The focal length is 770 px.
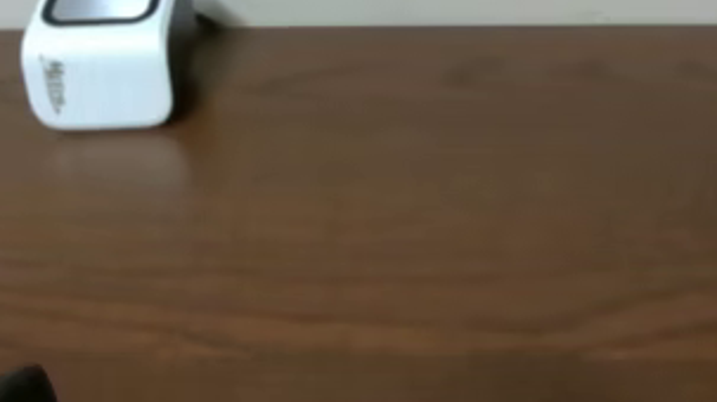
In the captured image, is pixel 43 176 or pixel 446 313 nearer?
pixel 446 313

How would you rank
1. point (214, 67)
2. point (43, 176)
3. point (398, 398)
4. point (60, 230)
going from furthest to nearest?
point (214, 67) → point (43, 176) → point (60, 230) → point (398, 398)

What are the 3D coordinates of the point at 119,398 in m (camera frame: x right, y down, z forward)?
(-0.093, 0.078, 0.320)

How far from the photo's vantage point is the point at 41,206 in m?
0.435

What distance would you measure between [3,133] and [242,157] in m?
0.163

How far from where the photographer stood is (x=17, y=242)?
1.346 ft

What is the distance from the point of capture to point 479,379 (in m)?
0.309

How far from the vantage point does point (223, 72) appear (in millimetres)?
555

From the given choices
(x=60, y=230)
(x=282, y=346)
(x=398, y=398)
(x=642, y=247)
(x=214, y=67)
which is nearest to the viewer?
(x=398, y=398)

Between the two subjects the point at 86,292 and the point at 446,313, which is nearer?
the point at 446,313

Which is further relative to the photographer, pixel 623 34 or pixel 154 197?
pixel 623 34

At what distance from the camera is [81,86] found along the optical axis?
0.472 metres

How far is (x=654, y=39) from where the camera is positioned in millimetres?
553

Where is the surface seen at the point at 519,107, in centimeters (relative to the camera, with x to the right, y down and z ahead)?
(10.4, -6.0, 48.4)

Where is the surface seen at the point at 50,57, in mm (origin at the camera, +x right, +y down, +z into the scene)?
(-179, -85, 465)

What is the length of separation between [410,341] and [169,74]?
0.237 metres

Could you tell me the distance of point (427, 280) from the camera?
0.360m

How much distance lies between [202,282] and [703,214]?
0.829ft

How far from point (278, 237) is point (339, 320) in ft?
0.228

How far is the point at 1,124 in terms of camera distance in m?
0.514

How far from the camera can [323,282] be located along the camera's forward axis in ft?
1.199

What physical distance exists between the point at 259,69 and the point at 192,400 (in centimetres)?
29.5

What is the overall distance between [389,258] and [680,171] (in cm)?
17.4
